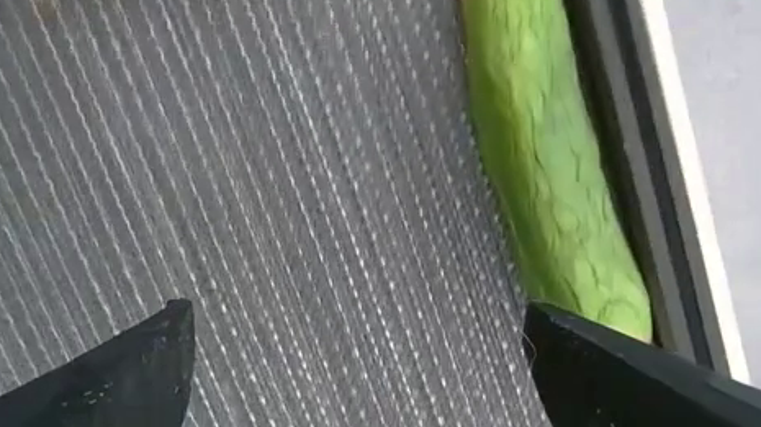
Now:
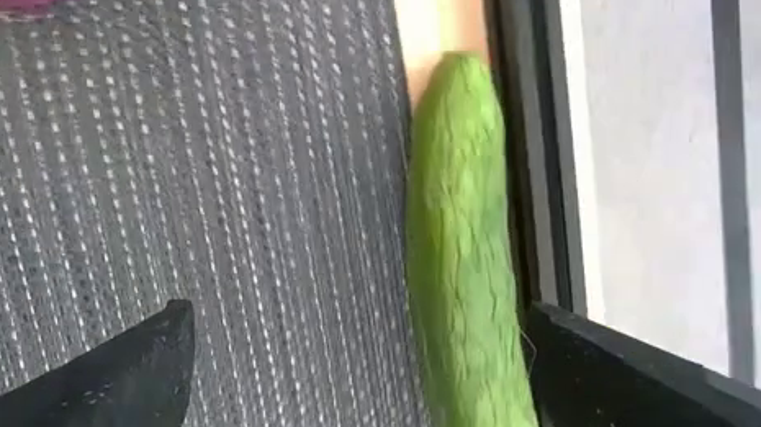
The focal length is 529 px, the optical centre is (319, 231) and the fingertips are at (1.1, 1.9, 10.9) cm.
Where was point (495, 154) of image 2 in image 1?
[554, 10]
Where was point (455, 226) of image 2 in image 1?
[524, 91]
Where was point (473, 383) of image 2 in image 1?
[567, 244]
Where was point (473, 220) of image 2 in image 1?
[541, 79]
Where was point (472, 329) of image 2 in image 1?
[557, 191]
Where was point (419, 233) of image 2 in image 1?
[487, 110]
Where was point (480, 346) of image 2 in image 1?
[569, 207]
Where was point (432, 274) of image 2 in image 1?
[508, 145]
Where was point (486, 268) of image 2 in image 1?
[563, 129]
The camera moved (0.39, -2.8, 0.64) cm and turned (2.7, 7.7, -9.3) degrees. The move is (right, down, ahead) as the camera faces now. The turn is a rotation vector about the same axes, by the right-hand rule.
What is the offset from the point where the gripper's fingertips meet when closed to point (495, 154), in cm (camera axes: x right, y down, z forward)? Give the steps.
In image 1: (554, 10)
Lens distortion: small
Without the rotation = (554, 10) rotated by (-2.7, -7.7, 9.3) degrees = (498, 81)
Shift in y = 81 - 154 = -73 px
Pixels from centre = 81 - 231 = -150 px
Depth = (focal length * move down - pixels from centre * move ahead) / shift = (529 * (-2.8) - (-150) * 0.64) / (-73) = (-1481.2 - (-96)) / (-73) = -1385.2 / (-73) = 19.0 cm
Right of the camera = (x - centre x) * depth / focal length = (495 - 319) * 19.0 / 529 = 6.3 cm
Down from the camera = (y - centre y) * depth / focal length = (154 - 231) * 19.0 / 529 = -2.8 cm
Offset = (right, down, depth) - fingertips = (6.3, -2.8, 19.0) - (1.1, 1.9, 10.9) = (5.2, -4.7, 8.1) cm
Between the fingers? no
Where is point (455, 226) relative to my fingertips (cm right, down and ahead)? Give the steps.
In image 1: (524, 91)
Lens distortion: small
Without the rotation = (524, 91) rotated by (-2.7, -7.7, 9.3) degrees = (461, 150)
Shift in y = 150 - 226 = -76 px
Pixels from centre = 150 - 231 = -81 px
Depth = (focal length * move down - pixels from centre * move ahead) / shift = (529 * (-2.8) - (-81) * 0.64) / (-76) = (-1481.2 - (-51.84)) / (-76) = -1429.36 / (-76) = 18.8 cm
Right of the camera = (x - centre x) * depth / focal length = (455 - 319) * 18.8 / 529 = 4.8 cm
Down from the camera = (y - centre y) * depth / focal length = (226 - 231) * 18.8 / 529 = -0.2 cm
Offset = (right, down, depth) - fingertips = (4.8, -0.2, 18.8) - (1.1, 1.9, 10.9) = (3.7, -2.1, 7.9) cm
Between the fingers? no
